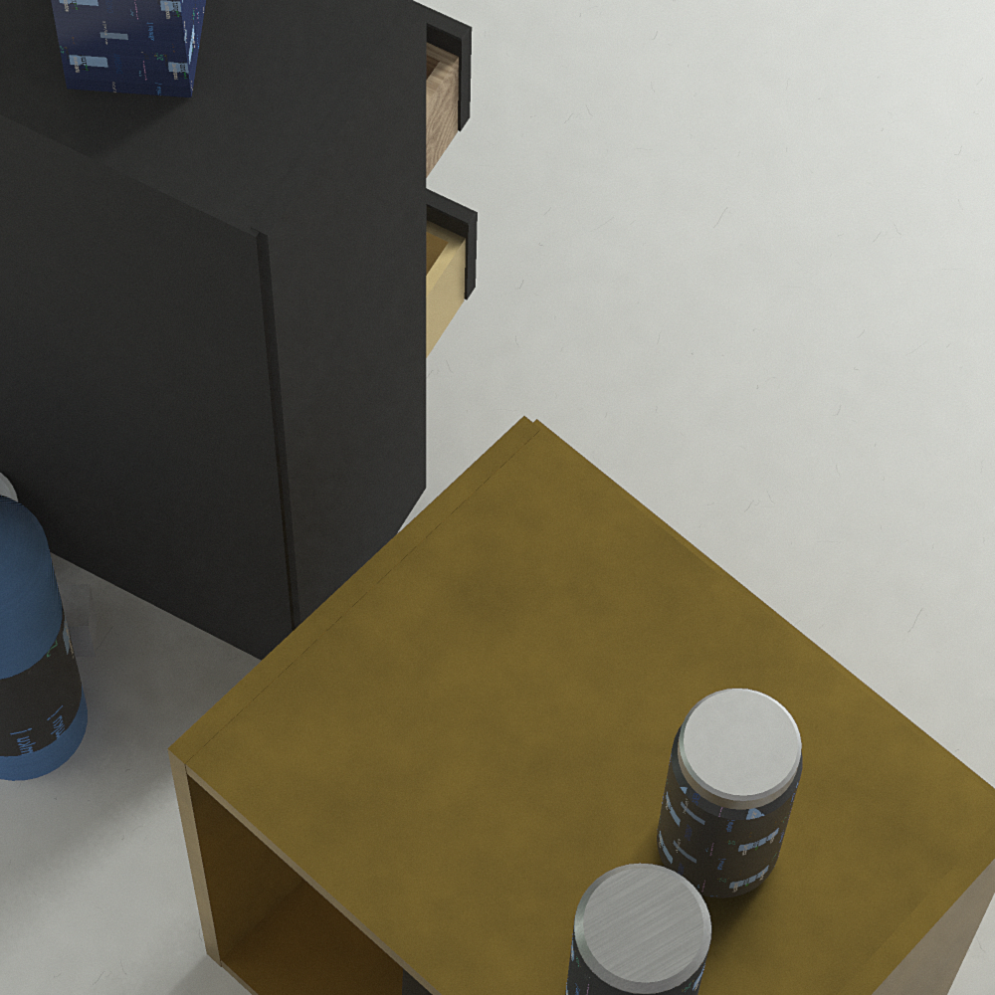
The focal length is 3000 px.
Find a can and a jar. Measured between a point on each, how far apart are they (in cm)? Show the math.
Can: pixel (639, 934), depth ≈ 143.7 cm
Jar: pixel (729, 792), depth ≈ 146.0 cm
Gap across the image ≈ 8.0 cm
Depth gap = 146.0 - 143.7 = 2.3 cm
Total distance = sqrt(gap across the image^2 + depth gap^2) = sqrt(8.0^2 + 2.3^2) = 8.3 cm
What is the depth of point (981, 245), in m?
2.160
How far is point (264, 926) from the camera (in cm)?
189.0
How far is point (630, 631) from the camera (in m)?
1.649
